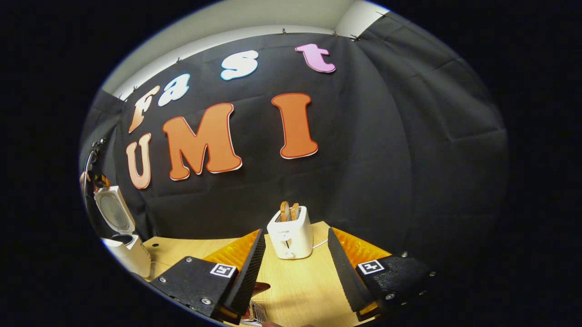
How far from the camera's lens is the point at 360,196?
0.570 metres

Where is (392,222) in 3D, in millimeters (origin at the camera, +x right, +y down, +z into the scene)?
(431, 271, 479)

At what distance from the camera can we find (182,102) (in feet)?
1.561

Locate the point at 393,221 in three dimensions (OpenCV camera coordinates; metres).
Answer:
(0.434, 0.268, 0.476)

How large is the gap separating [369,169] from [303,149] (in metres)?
0.297

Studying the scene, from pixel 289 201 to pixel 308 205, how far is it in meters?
0.087

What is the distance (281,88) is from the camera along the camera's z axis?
0.555 m

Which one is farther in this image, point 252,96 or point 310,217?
point 310,217

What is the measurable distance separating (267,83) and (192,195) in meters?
0.655

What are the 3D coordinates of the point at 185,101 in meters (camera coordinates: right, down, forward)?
(-0.503, -0.349, 0.479)

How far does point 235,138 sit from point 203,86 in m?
0.364

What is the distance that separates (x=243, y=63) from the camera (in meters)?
0.519

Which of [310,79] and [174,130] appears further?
[310,79]

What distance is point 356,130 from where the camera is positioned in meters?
0.591

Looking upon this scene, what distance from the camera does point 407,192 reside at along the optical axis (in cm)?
45.1

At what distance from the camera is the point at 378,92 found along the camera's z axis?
510mm

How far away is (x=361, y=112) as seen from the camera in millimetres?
570

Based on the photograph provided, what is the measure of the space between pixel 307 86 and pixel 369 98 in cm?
29.6

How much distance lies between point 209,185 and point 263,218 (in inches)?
11.15

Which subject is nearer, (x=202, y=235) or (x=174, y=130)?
(x=174, y=130)

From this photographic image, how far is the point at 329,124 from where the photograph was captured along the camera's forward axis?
60.5cm
